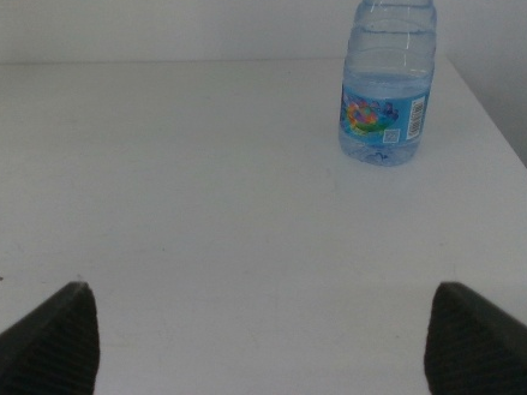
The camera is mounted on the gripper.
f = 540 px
Give the vertical distance between the gripper's pointing direction and the bottle seen at (393, 40) in the hand-mounted camera view. Answer in centimetres. Digits only. Count down as positive.
-2.9
Which side of the fingers is the bottle seen at (393, 40) on, and how far over? Answer in centimetres. Digits only. Count right as positive.
+10.4
How far must you still advance to be level with the bottle seen at (393, 40)? Answer in centimetres. Digits only.
29.3
